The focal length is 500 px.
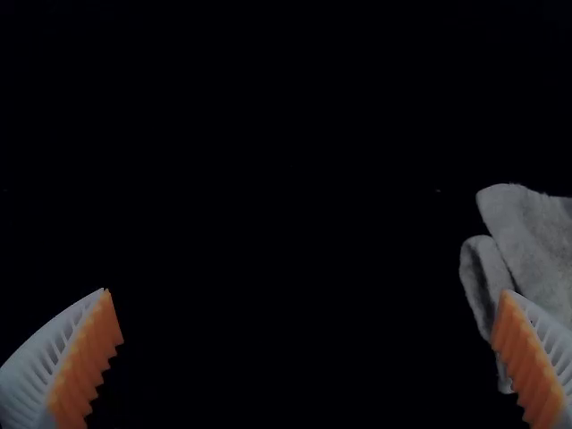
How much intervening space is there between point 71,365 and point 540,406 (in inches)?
4.00

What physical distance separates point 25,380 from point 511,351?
11.3 centimetres

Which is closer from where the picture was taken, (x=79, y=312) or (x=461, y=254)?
(x=79, y=312)

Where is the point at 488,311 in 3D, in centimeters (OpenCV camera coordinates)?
(8.1, 4.0, 21.0)

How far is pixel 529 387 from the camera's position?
0.10 metres

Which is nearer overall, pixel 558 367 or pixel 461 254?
pixel 558 367

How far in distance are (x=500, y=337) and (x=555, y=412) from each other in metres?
0.04

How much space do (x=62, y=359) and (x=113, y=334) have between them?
0.02 meters

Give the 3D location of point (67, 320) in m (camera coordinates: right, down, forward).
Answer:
(-0.057, 0.023, 0.100)

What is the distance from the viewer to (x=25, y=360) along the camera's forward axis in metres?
0.08

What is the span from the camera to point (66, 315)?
0.10 metres

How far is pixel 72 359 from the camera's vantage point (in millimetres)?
90

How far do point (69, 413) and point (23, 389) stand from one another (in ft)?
0.04

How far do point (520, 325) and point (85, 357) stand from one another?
0.10 m

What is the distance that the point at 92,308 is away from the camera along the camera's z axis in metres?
0.10

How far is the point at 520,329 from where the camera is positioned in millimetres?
105

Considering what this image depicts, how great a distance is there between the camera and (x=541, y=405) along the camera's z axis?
90mm

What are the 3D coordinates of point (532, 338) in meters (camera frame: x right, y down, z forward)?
(0.050, 0.026, 0.100)

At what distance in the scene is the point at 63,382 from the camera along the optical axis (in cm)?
8.3

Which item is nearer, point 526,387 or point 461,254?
point 526,387

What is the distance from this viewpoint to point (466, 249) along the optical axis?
8.88 inches
